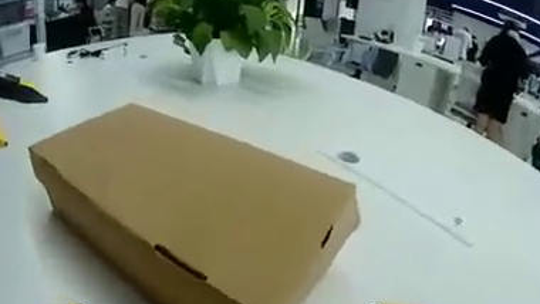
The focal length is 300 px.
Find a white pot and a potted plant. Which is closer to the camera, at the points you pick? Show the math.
White pot: pixel (219, 67), depth ≈ 74.5 cm
Potted plant: pixel (222, 20), depth ≈ 63.6 cm
Comparison: 63.6 < 74.5
Answer: potted plant
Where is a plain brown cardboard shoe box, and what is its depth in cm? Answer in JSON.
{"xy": [222, 228], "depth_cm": 19.3}
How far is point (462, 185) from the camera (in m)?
0.423
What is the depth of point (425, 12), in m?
4.122
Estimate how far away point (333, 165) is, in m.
0.451
